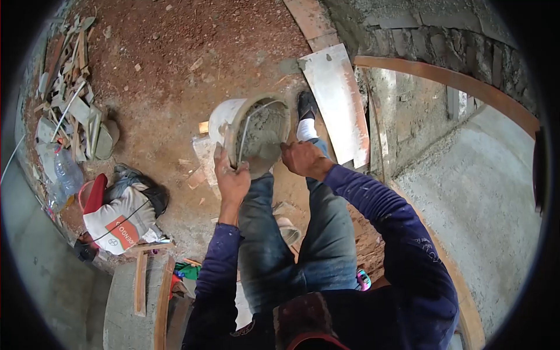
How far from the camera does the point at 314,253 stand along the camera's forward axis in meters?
0.493

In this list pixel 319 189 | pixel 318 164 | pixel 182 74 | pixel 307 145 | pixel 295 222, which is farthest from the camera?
pixel 295 222

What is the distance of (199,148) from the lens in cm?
92.2

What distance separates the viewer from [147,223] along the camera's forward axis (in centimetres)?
86.5

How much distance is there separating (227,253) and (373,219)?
0.320 m

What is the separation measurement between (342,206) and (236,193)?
35.3 cm

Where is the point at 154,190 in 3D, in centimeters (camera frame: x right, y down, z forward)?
(-75.0, 12.2, 94.5)

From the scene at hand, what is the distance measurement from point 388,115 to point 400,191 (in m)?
0.501

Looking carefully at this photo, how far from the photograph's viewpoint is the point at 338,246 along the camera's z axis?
1.554ft

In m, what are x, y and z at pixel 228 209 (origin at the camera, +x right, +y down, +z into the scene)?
(-0.095, 0.081, 0.366)

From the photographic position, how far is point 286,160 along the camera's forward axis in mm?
479

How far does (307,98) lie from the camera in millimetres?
821

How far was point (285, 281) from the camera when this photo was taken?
1.466 ft

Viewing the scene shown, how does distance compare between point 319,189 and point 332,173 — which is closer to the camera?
point 332,173

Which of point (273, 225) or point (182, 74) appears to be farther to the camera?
point (182, 74)

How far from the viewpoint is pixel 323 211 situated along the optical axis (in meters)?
0.550

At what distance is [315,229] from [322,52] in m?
0.755

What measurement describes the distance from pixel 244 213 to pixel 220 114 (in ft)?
1.065

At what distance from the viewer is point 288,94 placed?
33.61 inches

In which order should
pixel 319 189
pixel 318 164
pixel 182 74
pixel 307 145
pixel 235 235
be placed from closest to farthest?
pixel 235 235 → pixel 318 164 → pixel 307 145 → pixel 319 189 → pixel 182 74

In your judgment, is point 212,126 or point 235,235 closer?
point 235,235

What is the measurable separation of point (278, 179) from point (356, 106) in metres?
0.668

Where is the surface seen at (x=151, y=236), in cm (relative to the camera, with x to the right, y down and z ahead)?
(-108.5, 57.3, 123.6)
